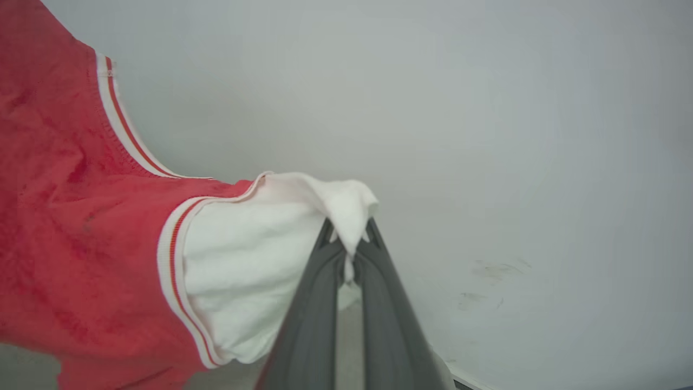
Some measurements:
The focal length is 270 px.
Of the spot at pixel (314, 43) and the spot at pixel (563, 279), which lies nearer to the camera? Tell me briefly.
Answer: Going with the spot at pixel (314, 43).
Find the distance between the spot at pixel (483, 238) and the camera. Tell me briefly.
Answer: I'd say 0.511m.
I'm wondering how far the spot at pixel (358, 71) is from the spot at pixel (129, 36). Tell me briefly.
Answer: That's roughly 0.462m.
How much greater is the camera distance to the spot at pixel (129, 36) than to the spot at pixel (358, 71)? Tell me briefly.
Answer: Around 0.076m deeper.
